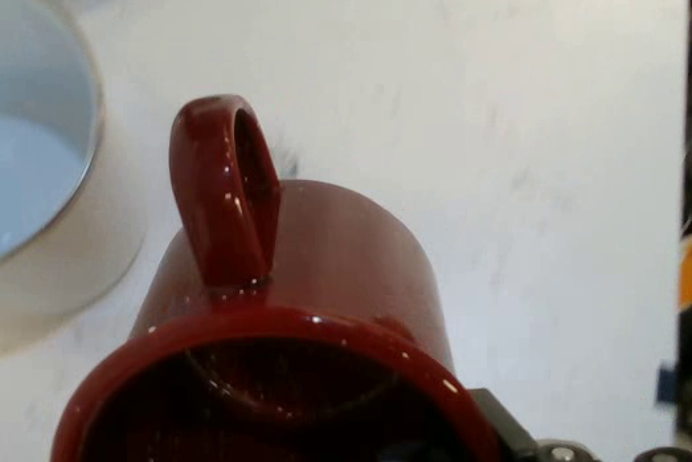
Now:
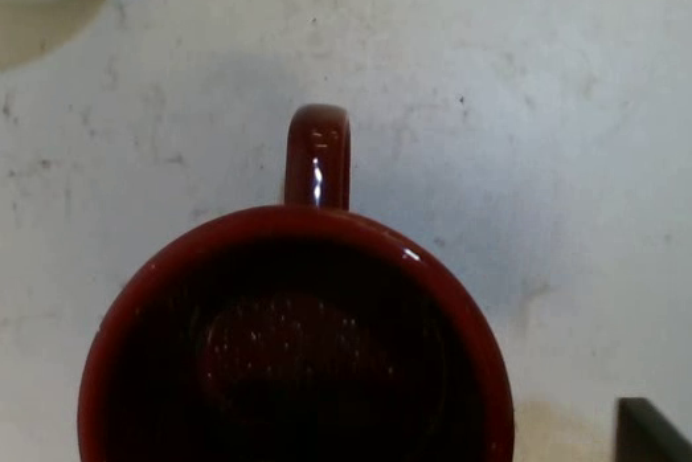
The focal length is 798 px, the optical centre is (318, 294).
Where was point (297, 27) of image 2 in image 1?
hidden
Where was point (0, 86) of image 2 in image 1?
out of view
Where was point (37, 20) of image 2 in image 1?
[7, 329]
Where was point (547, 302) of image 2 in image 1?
out of view
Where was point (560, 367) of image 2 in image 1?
out of view
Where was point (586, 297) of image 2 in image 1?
out of view
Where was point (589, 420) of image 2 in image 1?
out of view
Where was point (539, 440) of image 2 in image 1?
out of view
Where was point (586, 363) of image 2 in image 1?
out of view
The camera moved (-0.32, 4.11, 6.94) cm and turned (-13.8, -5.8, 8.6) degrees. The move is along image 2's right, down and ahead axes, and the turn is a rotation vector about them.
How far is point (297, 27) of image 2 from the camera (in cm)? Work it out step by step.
Match in image 1: hidden, so can't triangulate
Depth by eye ≈ 26.0 cm
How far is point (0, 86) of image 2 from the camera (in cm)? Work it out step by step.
Match in image 1: out of view, so can't triangulate
Depth by eye ≈ 27.1 cm
